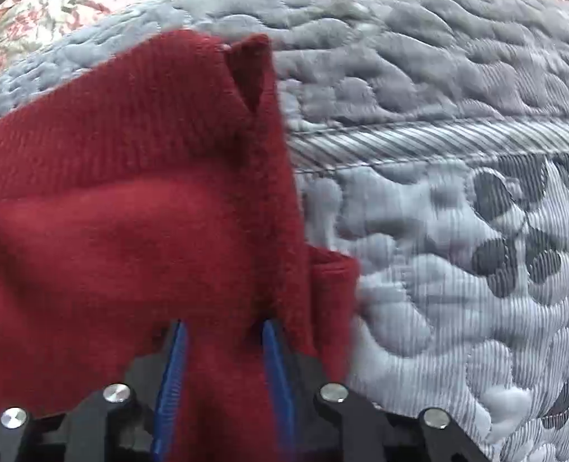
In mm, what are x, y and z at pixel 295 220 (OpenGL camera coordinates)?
(4, 4, -117)

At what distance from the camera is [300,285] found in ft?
0.37

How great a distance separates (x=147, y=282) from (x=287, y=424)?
0.07m

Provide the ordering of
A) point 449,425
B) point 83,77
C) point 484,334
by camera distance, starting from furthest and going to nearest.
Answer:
point 83,77, point 484,334, point 449,425

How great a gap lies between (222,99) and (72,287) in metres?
0.10

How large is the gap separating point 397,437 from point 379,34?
148 millimetres

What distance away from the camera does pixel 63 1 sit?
636 millimetres

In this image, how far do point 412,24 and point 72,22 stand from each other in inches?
32.83

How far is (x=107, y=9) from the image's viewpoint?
1.952ft

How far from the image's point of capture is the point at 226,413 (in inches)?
4.03

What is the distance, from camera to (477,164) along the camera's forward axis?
4.57 inches

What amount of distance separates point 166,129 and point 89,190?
4.3cm

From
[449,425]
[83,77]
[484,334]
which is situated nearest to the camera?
[449,425]

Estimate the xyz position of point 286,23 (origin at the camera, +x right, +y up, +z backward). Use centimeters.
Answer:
(0.5, 9.7, -14.0)

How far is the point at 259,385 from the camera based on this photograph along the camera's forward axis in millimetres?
106

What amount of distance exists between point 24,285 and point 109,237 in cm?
5.4

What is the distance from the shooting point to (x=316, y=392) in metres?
0.08

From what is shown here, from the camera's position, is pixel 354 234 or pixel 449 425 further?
pixel 354 234

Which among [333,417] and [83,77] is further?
[83,77]

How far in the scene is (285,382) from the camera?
0.08 meters

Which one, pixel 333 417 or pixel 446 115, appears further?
pixel 446 115

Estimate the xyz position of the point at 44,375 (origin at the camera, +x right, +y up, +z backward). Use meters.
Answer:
(-0.101, -0.063, -0.112)

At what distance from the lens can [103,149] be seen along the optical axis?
0.13m
